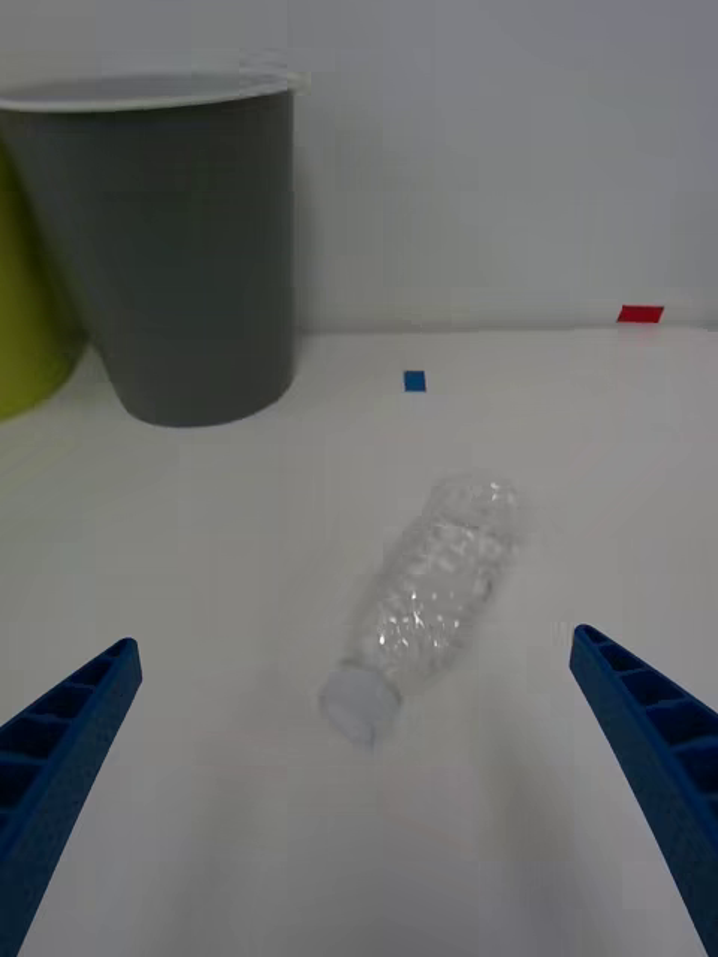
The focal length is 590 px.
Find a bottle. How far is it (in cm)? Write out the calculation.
Position in the image: (430, 592)
Opposite edges: (372, 581), (470, 634)
Apparent span = sqrt((470 - 372)^2 + (634 - 581)^2) = 111 px
Real span: about 6.4 cm
Distance from the camera = focal length * real span / apparent span = 590 * 6.4 / 111 = 34.0 cm
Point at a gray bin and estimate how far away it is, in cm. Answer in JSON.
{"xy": [175, 231], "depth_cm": 37.5}
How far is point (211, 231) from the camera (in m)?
0.384
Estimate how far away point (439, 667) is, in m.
0.304
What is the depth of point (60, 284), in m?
0.545
